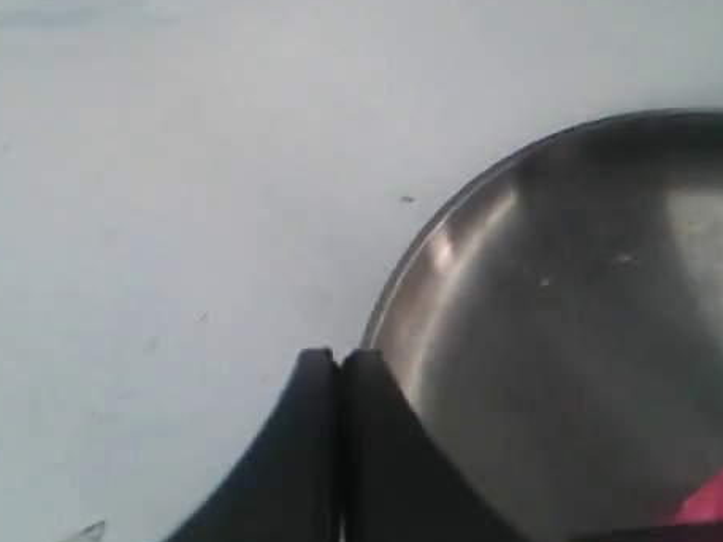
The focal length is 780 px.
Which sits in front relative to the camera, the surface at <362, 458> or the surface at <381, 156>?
surface at <362, 458>
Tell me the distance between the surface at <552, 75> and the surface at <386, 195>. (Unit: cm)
9.1
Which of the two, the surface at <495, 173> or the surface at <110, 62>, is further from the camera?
surface at <110, 62>
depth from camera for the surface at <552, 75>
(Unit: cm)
30.5
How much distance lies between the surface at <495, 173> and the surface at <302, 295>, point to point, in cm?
7.5
